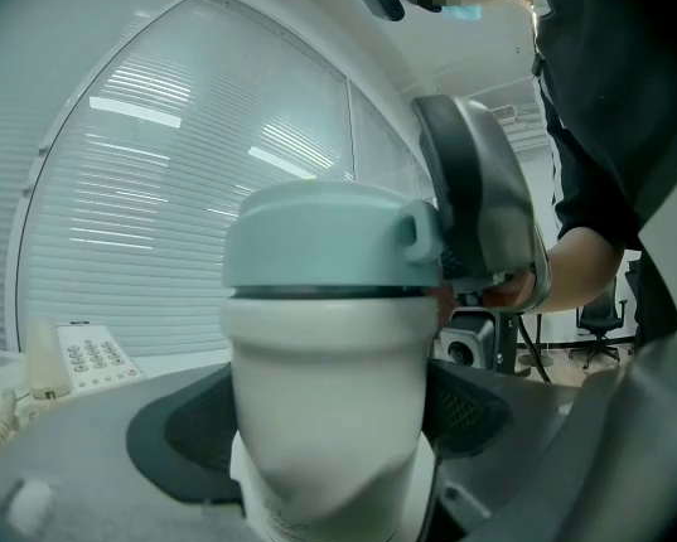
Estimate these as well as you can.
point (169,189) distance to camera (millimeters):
351
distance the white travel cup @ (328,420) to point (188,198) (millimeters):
563
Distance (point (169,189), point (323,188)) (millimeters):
546
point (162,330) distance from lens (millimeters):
324
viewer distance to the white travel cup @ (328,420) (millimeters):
44
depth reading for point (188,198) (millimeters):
390
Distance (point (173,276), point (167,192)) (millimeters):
214
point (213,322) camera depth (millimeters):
423
